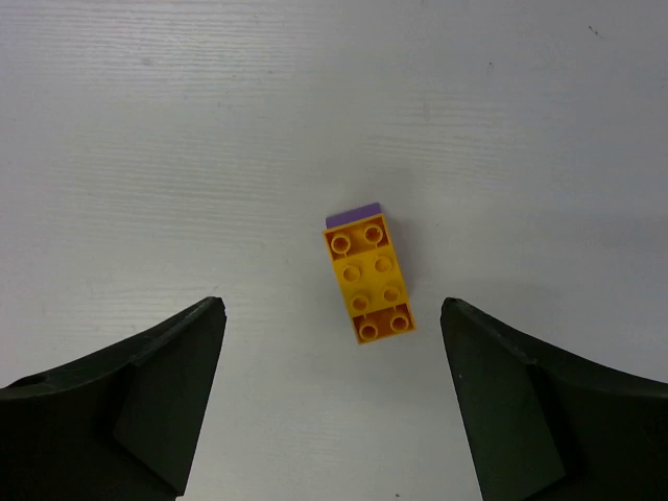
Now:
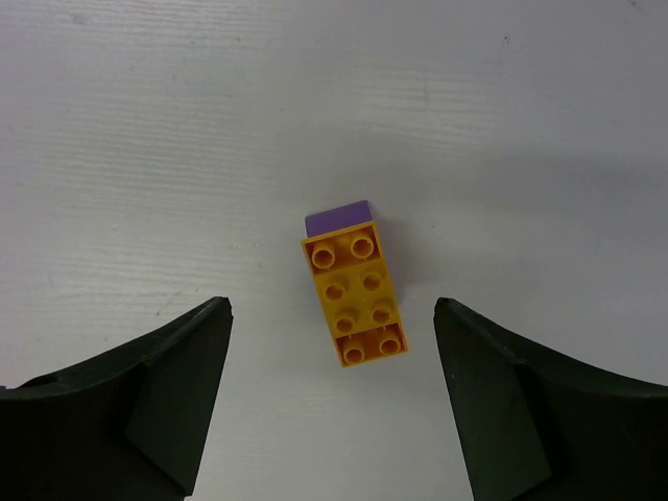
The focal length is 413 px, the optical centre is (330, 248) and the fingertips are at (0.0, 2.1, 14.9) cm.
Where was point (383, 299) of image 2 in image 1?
[392, 281]
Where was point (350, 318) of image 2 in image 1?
[364, 298]
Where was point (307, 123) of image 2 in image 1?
[327, 138]
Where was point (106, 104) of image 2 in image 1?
[164, 127]
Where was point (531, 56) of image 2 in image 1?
[515, 78]
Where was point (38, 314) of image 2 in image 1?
[97, 307]
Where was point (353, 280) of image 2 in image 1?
[366, 263]
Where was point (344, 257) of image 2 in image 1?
[359, 245]
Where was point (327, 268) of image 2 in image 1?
[344, 253]
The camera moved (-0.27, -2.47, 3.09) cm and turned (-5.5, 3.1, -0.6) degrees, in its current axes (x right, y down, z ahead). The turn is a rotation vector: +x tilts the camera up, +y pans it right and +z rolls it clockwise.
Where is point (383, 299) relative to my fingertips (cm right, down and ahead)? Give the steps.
Same point in image 1: (392, 281)
Lens distortion: small
Without the rotation = (392, 281) rotated by (5.5, -3.1, 0.6) degrees = (369, 242)
Shift in y = 242 − 299 = -57 px
Pixels from centre = 242 − 248 = -6 px
Depth = (focal length × move down − pixels from centre × move ahead) / shift = (413 × (-2.47) − (-6) × 3.09) / (-57) = (-1020.11 − (-18.54)) / (-57) = -1001.57 / (-57) = 17.6 cm
Right of the camera = (x − centre x) × depth / focal length = (383 − 330) × 17.6 / 413 = 2.3 cm
Down from the camera = (y − centre y) × depth / focal length = (299 − 248) × 17.6 / 413 = 2.2 cm
Offset = (right, down, depth) − fingertips = (2.3, 2.2, 17.6) − (0.0, 2.1, 14.9) = (2.3, 0.1, 2.7) cm
Is that point where the fingertips would close? no
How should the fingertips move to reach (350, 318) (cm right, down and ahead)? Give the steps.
Same point in image 1: (364, 298)
Lens distortion: small
Without the rotation = (364, 298) rotated by (5.5, -3.1, 0.6) degrees = (341, 258)
Shift in y = 258 − 318 = -60 px
Pixels from centre = 258 − 248 = 10 px
Depth = (focal length × move down − pixels from centre × move ahead) / shift = (413 × (-2.47) − 10 × 3.09) / (-60) = (-1020.11 − 30.9) / (-60) = -1051.01 / (-60) = 17.5 cm
Right of the camera = (x − centre x) × depth / focal length = (350 − 330) × 17.5 / 413 = 0.8 cm
Down from the camera = (y − centre y) × depth / focal length = (318 − 248) × 17.5 / 413 = 3.0 cm
Offset = (right, down, depth) − fingertips = (0.8, 3.0, 17.5) − (0.0, 2.1, 14.9) = (0.8, 0.9, 2.6) cm
Is that point where the fingertips would close? no
